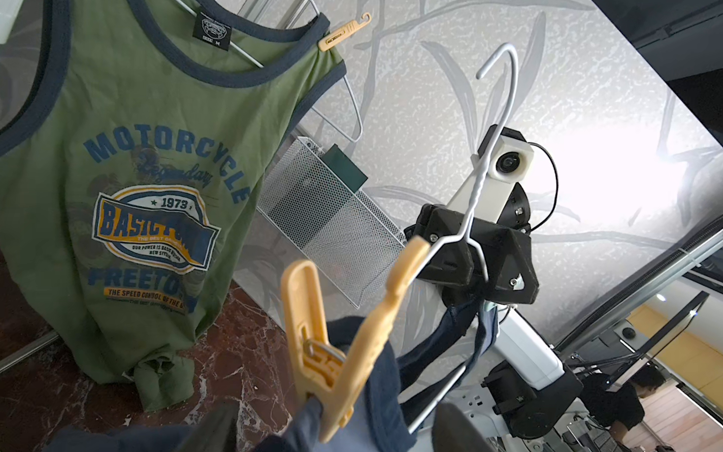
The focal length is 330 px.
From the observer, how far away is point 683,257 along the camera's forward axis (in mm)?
751

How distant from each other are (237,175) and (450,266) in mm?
294

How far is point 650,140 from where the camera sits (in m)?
0.74

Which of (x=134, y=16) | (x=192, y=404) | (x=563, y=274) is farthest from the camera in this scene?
(x=563, y=274)

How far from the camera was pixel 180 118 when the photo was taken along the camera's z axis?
395 mm

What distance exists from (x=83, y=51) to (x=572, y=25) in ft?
2.74

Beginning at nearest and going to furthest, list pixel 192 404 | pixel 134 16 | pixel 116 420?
1. pixel 134 16
2. pixel 116 420
3. pixel 192 404

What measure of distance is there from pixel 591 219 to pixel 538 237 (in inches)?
4.40

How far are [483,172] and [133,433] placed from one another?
446 millimetres

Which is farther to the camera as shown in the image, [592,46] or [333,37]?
[592,46]

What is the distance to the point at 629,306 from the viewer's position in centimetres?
78.2

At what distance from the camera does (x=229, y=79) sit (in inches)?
15.58

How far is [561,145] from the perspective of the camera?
76.0cm

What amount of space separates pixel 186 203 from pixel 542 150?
693mm

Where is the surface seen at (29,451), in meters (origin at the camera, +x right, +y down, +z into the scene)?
(-0.370, 0.235, 0.332)

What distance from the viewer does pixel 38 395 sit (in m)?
0.37

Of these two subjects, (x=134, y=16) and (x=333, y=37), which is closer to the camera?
(x=134, y=16)

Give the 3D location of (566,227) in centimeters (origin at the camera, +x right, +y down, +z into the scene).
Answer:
(45.8, 0.4, 79.3)

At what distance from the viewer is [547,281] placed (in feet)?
2.69

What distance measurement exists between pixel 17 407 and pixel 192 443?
1.575ft

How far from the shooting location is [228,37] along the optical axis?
0.37m

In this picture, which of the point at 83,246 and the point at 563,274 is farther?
the point at 563,274

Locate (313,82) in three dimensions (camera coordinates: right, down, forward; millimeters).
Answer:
(-65, -178, 439)
